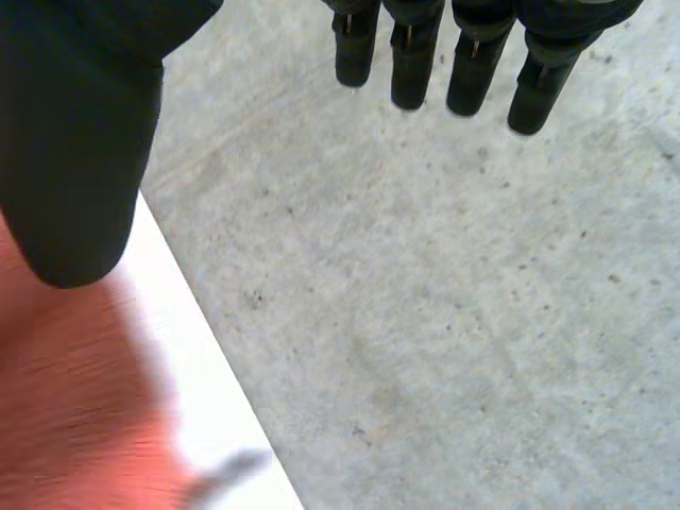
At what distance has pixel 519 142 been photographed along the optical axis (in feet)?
1.564

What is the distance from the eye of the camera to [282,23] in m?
0.550

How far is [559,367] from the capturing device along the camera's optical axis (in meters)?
0.456

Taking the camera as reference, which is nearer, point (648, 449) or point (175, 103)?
point (648, 449)

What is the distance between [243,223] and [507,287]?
331 mm

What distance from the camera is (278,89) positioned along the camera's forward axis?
546 millimetres

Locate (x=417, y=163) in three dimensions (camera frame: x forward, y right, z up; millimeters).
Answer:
(502, 97, 106)

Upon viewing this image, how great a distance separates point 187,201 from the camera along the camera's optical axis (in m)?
0.565

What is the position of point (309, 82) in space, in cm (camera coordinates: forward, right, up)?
(53.7, -3.4, 21.8)

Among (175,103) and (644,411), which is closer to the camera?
(644,411)

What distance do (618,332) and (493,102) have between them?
0.289 metres

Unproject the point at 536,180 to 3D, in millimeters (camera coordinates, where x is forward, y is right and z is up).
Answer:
(470, 225, 81)

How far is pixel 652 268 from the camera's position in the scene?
0.438 m

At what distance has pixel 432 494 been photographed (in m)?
0.477

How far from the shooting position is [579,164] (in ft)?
1.510

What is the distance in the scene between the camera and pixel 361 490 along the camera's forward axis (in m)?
0.492

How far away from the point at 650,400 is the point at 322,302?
367 mm

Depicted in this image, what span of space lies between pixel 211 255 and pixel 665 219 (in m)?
0.525

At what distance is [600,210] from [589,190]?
2.5 centimetres

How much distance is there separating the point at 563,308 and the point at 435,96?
285 millimetres
